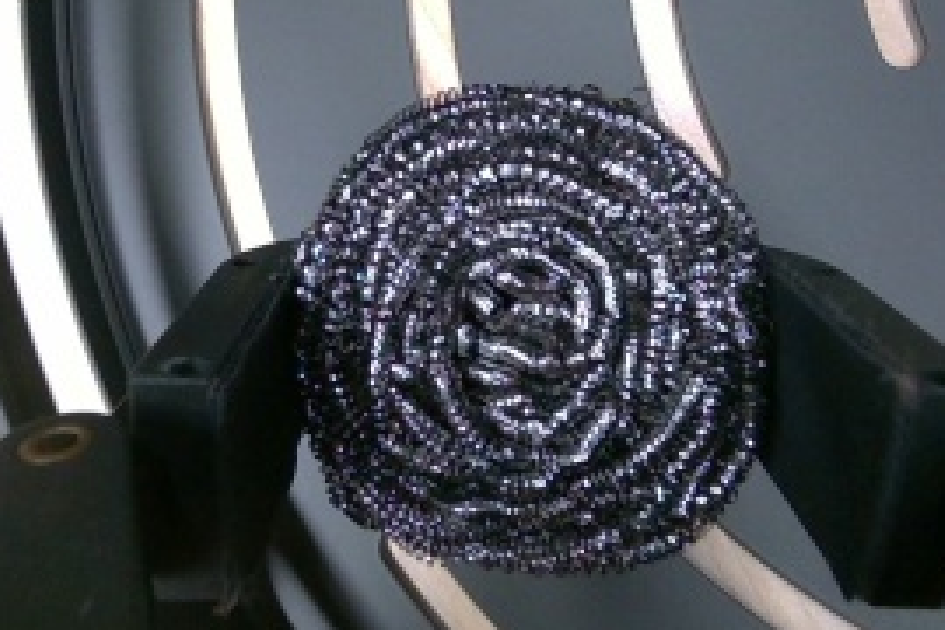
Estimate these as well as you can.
depth to the round steel-wool scourer - 7 centimetres
the round steel-wool scourer real width - 5 centimetres
